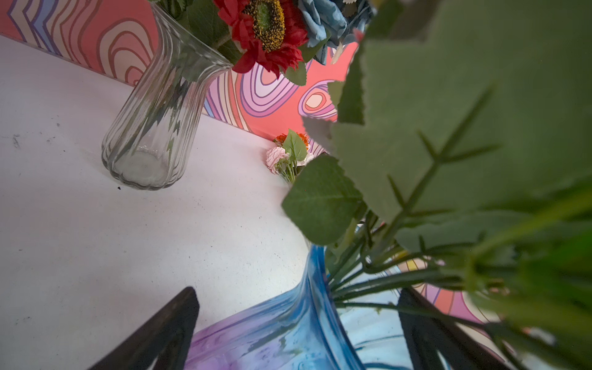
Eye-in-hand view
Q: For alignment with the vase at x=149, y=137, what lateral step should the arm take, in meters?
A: 0.187 m to the left
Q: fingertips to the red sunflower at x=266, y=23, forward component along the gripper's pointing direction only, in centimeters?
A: 15.1 cm
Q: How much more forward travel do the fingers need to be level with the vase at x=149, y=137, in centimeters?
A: 19.5 cm
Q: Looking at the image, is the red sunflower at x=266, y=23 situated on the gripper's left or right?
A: left
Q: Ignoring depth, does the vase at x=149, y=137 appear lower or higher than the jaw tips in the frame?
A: higher
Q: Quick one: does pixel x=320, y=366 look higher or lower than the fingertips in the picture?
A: lower
